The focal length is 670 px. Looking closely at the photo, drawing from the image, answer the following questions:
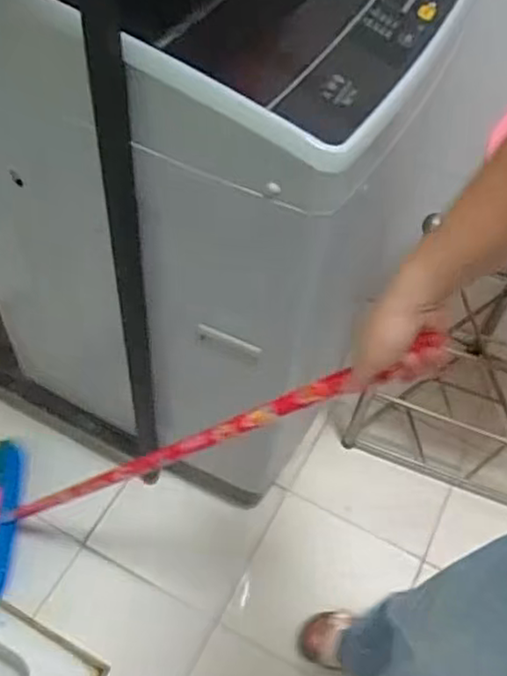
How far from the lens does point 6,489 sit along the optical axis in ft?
4.111

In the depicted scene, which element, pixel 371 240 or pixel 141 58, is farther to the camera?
pixel 371 240

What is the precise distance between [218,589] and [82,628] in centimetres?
25.2

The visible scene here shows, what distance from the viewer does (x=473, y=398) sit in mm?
1480

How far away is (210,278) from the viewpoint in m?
1.067

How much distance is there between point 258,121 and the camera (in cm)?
61.6

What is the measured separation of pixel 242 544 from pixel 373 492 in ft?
0.950

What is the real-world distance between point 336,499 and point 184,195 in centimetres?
71.7

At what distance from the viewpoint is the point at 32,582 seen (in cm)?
120.1

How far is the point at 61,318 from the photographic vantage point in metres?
1.110

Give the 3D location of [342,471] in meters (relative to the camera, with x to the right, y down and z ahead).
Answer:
(0.183, 0.279, 1.376)

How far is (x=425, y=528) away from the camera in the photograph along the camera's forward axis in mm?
1322

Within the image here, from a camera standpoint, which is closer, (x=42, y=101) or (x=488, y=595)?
(x=488, y=595)

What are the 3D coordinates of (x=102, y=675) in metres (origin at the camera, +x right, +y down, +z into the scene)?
(-0.261, 0.586, 1.130)

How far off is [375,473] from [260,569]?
311 mm

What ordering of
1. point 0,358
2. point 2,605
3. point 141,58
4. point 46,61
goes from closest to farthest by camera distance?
1. point 141,58
2. point 46,61
3. point 2,605
4. point 0,358

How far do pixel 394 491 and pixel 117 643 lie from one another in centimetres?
61.1

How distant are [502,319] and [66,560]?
0.962 m

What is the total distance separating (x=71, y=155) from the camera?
87.9 centimetres

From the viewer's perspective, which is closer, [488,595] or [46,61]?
[488,595]

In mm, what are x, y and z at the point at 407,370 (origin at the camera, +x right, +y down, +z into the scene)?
(132, 30, 577)

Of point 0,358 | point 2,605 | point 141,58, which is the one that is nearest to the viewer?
point 141,58

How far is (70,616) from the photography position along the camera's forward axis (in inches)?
46.46
